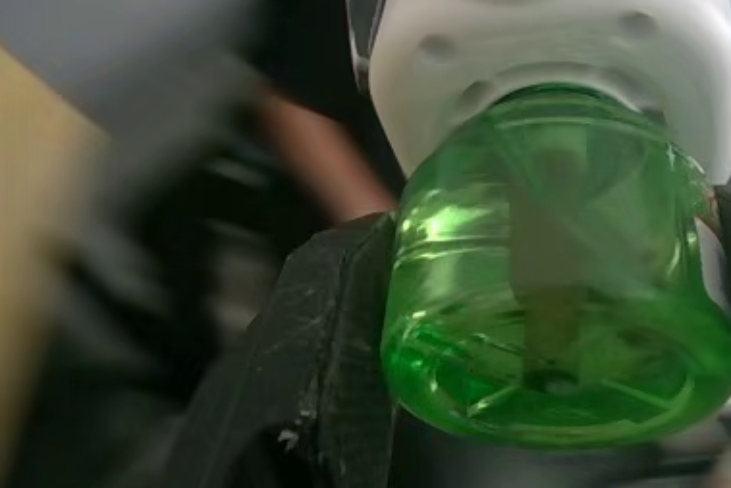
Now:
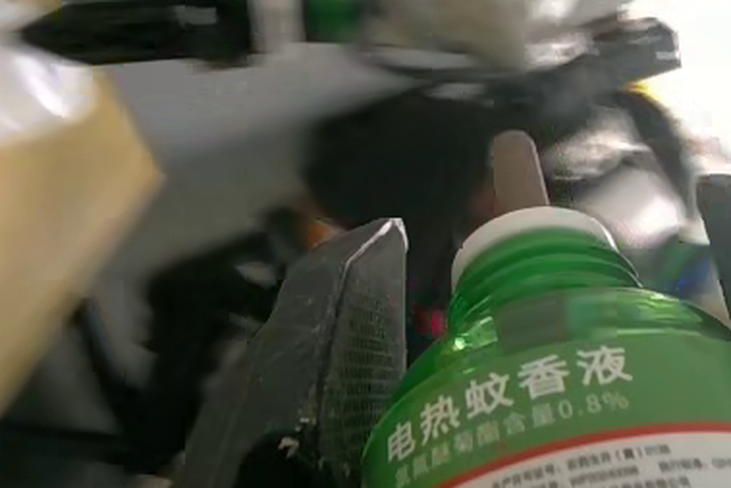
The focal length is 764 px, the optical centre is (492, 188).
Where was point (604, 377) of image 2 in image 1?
moved
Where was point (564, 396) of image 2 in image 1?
moved
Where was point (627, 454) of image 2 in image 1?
moved
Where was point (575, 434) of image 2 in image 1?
moved
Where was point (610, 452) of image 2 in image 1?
moved
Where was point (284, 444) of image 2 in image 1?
on the gripper
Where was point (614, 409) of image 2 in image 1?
moved
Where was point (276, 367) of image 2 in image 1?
on the gripper
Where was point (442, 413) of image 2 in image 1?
moved
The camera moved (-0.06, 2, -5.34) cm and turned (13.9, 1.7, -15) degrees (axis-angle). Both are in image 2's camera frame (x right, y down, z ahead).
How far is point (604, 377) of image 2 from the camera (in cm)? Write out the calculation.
In image 1: it moved, so can't triangulate
Depth ≈ 6.4 cm
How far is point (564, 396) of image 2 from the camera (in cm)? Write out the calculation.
In image 1: it moved, so can't triangulate
Depth ≈ 6.3 cm
